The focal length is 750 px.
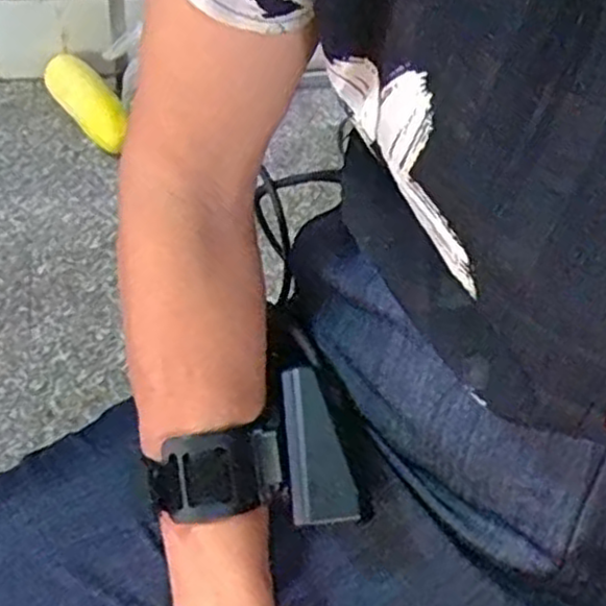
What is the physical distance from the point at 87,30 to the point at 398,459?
0.992m

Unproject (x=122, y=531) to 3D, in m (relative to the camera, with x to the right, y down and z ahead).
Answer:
(-0.083, 0.104, 0.350)

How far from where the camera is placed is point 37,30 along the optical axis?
111.0cm

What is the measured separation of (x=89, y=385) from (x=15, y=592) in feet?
2.029

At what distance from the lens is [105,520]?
350mm

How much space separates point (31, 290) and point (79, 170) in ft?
0.742

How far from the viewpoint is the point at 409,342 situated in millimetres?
327

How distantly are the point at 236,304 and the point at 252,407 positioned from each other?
0.047 m

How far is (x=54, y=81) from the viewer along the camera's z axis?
1127 millimetres

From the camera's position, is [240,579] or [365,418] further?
[365,418]

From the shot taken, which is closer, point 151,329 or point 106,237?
point 151,329

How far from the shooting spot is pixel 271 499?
0.341 metres

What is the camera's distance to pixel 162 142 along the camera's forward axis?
314 mm

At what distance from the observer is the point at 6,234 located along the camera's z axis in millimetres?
1052

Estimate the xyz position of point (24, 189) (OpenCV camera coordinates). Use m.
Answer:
(-0.414, -0.169, 1.093)

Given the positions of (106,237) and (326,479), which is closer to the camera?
(326,479)

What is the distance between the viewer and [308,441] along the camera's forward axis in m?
0.337

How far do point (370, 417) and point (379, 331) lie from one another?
0.149ft

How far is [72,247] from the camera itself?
1.048 metres

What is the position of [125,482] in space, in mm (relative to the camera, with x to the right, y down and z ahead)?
(-84, 84, 359)

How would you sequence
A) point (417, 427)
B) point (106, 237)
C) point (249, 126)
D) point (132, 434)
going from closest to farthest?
point (249, 126), point (417, 427), point (132, 434), point (106, 237)

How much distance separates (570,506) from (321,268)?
152 mm

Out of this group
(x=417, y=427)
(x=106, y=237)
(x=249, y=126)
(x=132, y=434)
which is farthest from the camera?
(x=106, y=237)
